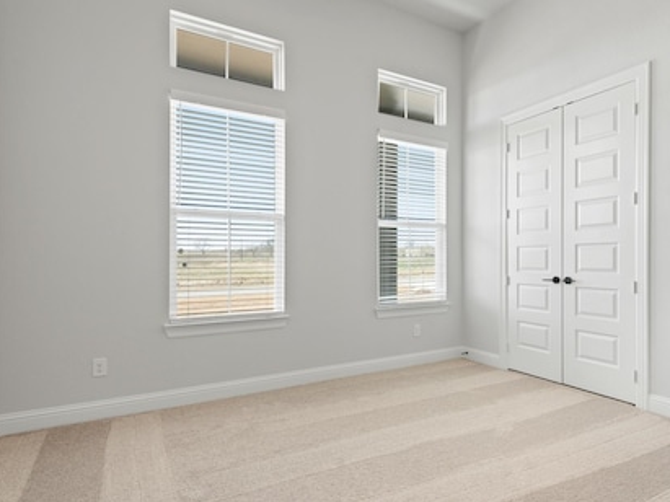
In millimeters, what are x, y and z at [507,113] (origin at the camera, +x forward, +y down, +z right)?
(4112, -1337, 1701)

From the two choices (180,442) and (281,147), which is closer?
(180,442)

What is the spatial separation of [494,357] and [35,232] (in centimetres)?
388

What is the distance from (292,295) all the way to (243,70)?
188 cm

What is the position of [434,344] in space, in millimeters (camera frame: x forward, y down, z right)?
(4451, 995, 1072)

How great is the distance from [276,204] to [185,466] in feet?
6.85

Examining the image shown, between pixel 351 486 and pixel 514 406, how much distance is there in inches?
62.3

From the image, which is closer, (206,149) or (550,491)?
(550,491)

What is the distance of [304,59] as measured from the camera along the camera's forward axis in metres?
3.87

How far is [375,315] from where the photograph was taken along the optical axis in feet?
13.5

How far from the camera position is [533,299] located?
3809 millimetres

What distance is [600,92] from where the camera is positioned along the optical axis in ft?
10.6

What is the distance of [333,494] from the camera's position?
197cm

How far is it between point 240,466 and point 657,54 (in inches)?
149

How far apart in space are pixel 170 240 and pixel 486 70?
3.45 meters

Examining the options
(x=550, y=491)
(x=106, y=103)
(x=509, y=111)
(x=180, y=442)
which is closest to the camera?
(x=550, y=491)

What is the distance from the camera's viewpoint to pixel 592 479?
6.31 feet

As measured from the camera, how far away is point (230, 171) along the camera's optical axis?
3.57m

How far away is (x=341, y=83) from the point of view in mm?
4020

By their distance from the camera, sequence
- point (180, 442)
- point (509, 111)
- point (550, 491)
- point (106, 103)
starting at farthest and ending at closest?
point (509, 111) → point (106, 103) → point (180, 442) → point (550, 491)

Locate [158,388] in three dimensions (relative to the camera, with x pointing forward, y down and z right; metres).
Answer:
(3.27, 1.01, -1.25)

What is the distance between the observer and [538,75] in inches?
150
